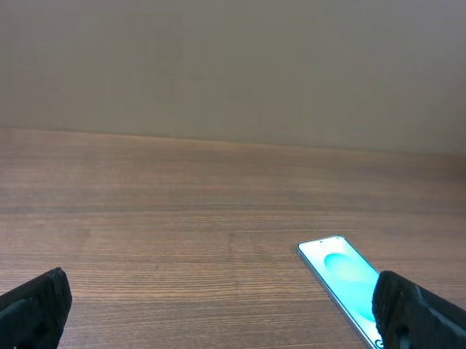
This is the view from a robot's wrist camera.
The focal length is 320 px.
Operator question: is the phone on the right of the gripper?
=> yes
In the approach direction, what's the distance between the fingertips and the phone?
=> 18.7cm
